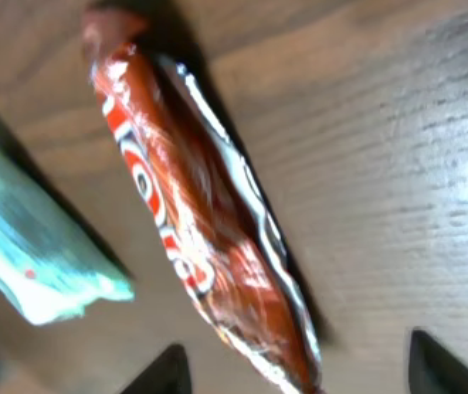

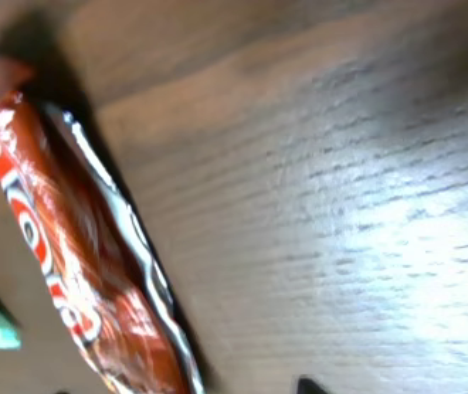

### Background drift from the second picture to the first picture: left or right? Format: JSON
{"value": "right"}

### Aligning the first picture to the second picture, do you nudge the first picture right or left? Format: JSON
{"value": "left"}

